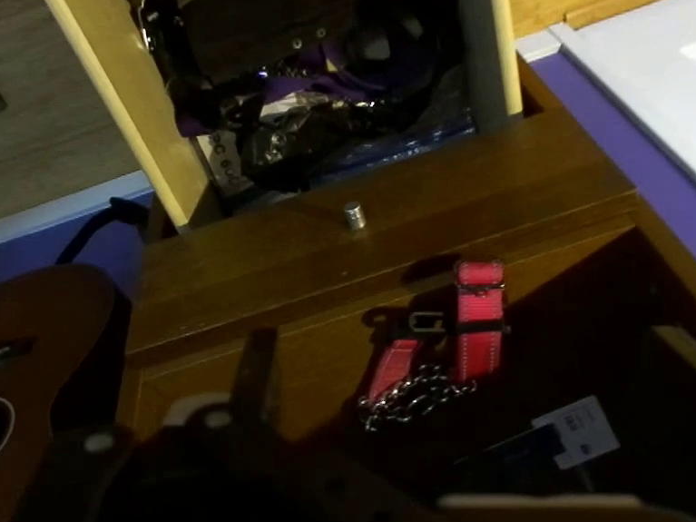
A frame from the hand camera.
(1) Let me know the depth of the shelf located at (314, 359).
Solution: 46.4 cm
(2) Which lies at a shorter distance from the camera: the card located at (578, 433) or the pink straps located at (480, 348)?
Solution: The pink straps
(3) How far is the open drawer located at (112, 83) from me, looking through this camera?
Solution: 48.6 cm
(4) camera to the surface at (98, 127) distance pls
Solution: 147.9 cm
